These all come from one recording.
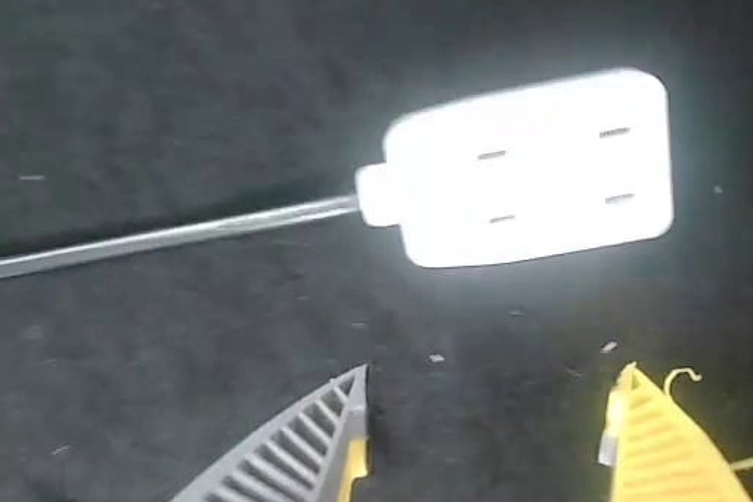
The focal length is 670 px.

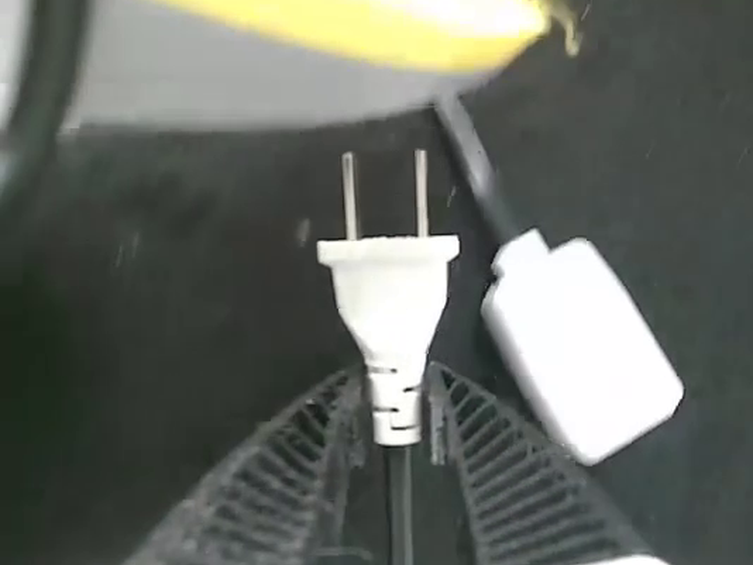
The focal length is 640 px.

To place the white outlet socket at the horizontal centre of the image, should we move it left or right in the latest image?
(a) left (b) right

a

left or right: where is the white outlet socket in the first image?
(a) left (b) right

b

